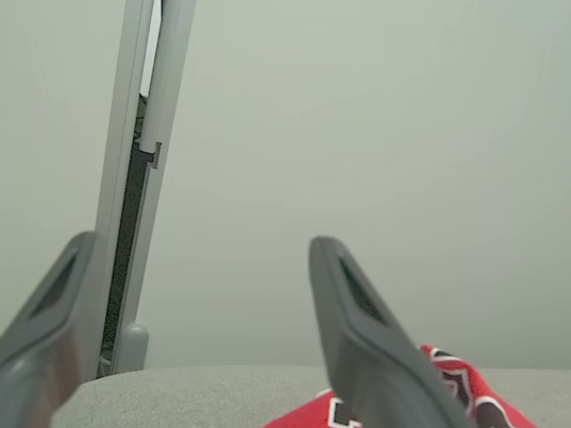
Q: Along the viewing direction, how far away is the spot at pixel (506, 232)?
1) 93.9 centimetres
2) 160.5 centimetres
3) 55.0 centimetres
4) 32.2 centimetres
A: 1
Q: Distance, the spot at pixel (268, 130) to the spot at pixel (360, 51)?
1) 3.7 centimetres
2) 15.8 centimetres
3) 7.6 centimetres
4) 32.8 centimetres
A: 2
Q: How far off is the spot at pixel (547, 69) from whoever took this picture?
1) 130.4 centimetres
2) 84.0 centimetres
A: 2
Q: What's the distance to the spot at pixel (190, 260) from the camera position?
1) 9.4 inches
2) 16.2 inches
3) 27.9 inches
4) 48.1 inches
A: 3
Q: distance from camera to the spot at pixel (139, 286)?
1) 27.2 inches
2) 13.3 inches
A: 1
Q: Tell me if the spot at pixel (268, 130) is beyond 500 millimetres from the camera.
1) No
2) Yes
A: 2
